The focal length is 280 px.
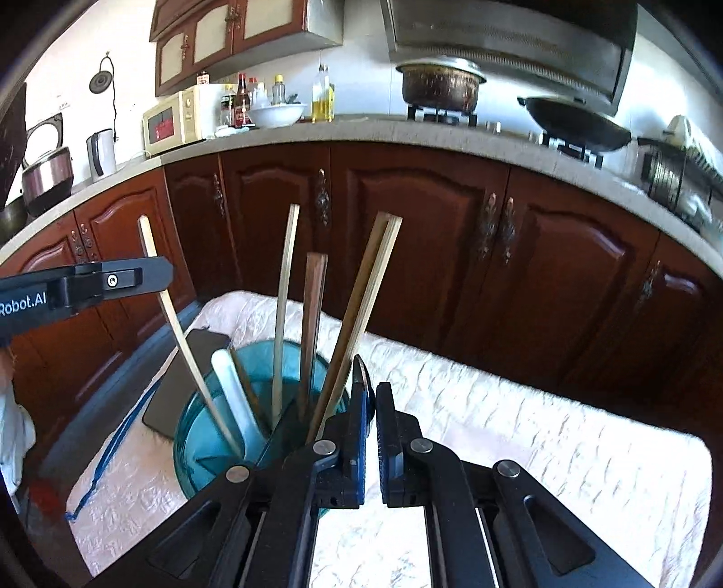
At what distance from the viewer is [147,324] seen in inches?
38.12

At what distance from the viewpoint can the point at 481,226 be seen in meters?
0.534

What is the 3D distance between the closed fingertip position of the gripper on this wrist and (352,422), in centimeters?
3.8

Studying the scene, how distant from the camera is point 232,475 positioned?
64 millimetres

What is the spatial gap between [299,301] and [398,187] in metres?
0.498

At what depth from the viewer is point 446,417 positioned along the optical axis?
0.257 meters

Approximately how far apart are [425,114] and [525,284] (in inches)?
21.94

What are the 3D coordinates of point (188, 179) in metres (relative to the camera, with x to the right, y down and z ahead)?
(-0.635, -0.513, 0.761)

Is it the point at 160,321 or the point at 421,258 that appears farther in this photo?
the point at 160,321

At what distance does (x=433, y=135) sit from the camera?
440 mm

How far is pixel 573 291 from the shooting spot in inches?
20.08

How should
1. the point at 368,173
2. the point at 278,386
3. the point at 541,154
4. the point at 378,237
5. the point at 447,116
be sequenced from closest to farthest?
the point at 378,237 < the point at 278,386 < the point at 541,154 < the point at 368,173 < the point at 447,116

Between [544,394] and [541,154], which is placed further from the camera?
[541,154]

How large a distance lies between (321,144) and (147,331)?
107.0cm

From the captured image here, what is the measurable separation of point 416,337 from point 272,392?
25.44 inches

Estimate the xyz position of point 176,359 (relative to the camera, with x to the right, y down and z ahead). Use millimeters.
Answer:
(-256, 52, 317)

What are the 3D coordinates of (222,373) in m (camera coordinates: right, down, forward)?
(-0.095, 0.035, 0.168)

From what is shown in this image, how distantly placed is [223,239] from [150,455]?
2.699 feet

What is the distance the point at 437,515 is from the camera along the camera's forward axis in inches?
2.05

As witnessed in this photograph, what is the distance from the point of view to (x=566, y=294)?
20.57 inches

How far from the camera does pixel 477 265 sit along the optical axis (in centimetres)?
58.9

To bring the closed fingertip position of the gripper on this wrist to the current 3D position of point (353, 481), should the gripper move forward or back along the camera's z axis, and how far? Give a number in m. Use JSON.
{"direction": "back", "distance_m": 0.059}

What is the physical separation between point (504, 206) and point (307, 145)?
470 mm

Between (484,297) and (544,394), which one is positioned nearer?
(544,394)

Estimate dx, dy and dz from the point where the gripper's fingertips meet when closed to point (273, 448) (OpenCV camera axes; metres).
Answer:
(-0.064, 0.050, 0.041)

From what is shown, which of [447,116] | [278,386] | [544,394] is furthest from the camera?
[447,116]

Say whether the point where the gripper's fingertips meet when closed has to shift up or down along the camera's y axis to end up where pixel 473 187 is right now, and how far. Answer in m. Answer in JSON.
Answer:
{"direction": "up", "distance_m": 0.311}
